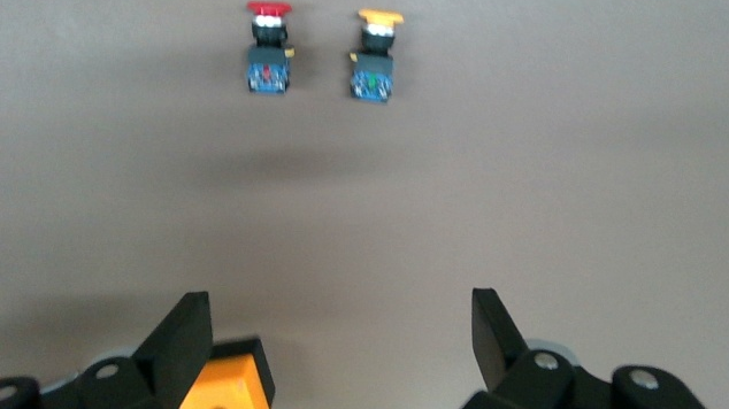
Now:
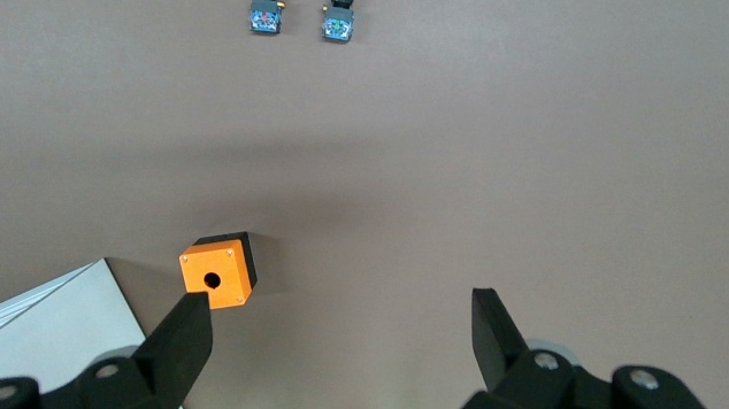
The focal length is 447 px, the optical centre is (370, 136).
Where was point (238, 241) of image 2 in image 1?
[250, 357]
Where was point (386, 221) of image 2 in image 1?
[439, 317]
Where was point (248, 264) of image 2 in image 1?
[264, 379]
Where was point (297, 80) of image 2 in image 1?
[316, 150]
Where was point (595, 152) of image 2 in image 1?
[713, 227]
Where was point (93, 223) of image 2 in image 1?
[61, 333]
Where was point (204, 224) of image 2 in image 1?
hidden
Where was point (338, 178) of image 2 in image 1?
[376, 270]
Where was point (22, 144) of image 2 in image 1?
out of view
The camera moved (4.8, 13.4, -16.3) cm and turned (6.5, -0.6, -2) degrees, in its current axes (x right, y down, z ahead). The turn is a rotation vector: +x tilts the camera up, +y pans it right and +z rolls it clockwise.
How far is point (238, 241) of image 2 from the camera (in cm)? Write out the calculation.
Match in image 1: (250, 357)
Lens distortion: small
With the camera's turn undone = (250, 357) rotated by (-6.5, 0.6, 2) degrees = (238, 419)
Shift in y = 419 - 241 = 178 px
Pixels from centre = 419 - 136 = 283 px
Depth = (focal length · move down - pixels from centre · move ahead) / shift = (447 · 13.4 - 283 · (-16.3)) / 178 = (5989.8 - (-4612.9)) / 178 = 10602.7 / 178 = 59.6 cm
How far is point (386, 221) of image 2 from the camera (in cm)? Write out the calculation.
Match in image 1: (439, 317)
Lens distortion: small
With the camera's turn undone = (439, 317) rotated by (-6.5, 0.6, 2) degrees = (440, 382)
Shift in y = 382 - 221 = 161 px
Pixels from centre = 382 - 136 = 246 px
Depth = (focal length · move down - pixels from centre · move ahead) / shift = (447 · 13.4 - 246 · (-16.3)) / 161 = (5989.8 - (-4009.8)) / 161 = 9999.6 / 161 = 62.1 cm
